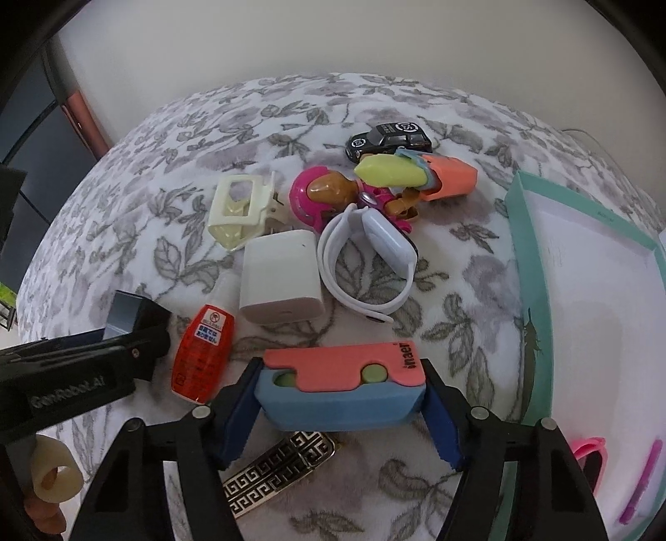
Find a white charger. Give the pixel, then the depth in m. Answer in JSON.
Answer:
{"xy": [283, 283], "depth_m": 0.120}

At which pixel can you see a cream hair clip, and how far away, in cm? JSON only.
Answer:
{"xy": [239, 210], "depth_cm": 15.0}

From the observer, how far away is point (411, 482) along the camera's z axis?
9.5cm

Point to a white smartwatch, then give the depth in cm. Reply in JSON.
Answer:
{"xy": [374, 258], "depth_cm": 15.1}

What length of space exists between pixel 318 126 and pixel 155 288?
20.6cm

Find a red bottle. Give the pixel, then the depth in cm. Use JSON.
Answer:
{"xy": [204, 354], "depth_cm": 11.6}

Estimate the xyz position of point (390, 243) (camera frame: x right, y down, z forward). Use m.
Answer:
(0.025, -0.024, 0.120)

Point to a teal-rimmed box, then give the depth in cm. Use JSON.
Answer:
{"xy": [537, 266], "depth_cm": 10.9}

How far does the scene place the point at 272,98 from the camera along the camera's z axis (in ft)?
0.963

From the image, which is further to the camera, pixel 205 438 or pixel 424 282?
pixel 424 282

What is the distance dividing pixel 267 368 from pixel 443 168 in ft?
0.470

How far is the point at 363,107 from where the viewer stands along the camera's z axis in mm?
240

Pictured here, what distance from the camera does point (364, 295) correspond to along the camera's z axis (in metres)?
0.141

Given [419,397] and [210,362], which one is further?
[210,362]

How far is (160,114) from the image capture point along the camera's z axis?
16.17 inches

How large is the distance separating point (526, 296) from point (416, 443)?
0.333ft

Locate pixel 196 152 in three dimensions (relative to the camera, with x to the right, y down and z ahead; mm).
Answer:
(-174, -173, 245)

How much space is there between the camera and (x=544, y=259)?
0.442 feet

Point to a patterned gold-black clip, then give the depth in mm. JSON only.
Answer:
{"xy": [274, 475], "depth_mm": 90}

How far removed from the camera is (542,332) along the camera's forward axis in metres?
0.096

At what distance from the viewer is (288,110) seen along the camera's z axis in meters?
0.263

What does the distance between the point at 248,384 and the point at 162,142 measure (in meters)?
0.439

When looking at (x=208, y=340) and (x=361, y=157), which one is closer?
(x=208, y=340)
